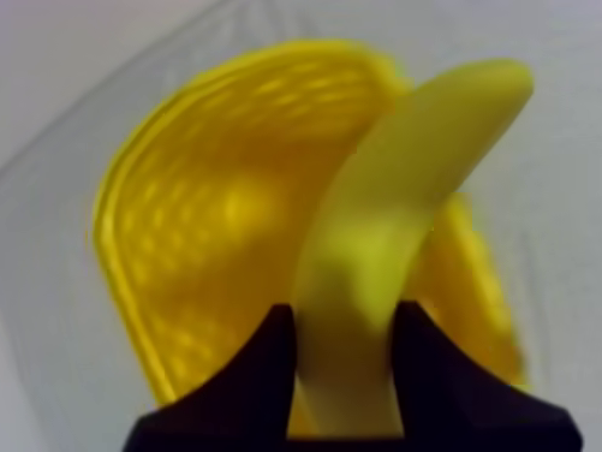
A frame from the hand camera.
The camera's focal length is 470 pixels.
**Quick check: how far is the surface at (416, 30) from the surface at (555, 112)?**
About 105 mm

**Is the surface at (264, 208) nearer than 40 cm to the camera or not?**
Yes

